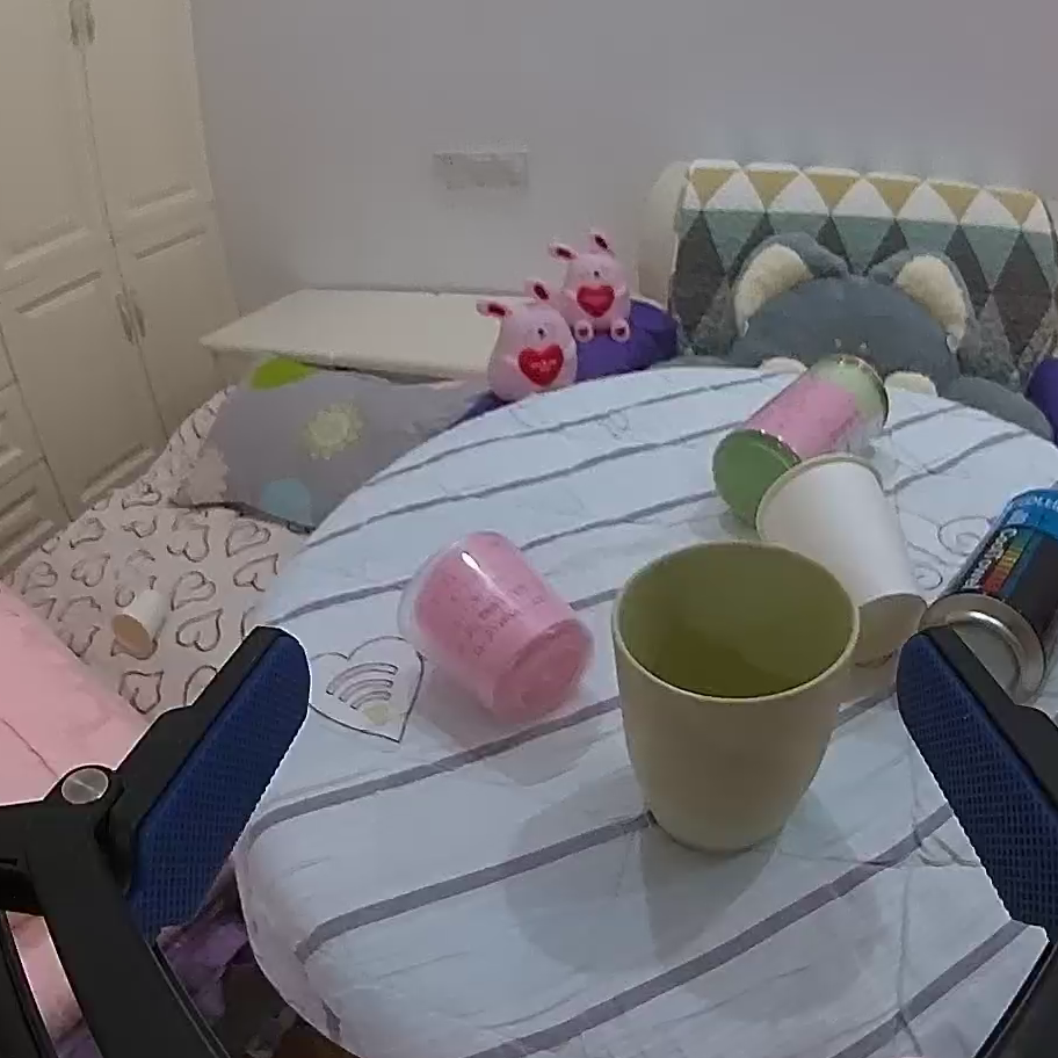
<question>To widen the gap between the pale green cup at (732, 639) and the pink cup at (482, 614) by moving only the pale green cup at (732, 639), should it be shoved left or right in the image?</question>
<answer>right</answer>
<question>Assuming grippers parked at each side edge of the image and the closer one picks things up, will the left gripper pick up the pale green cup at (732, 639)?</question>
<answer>no</answer>
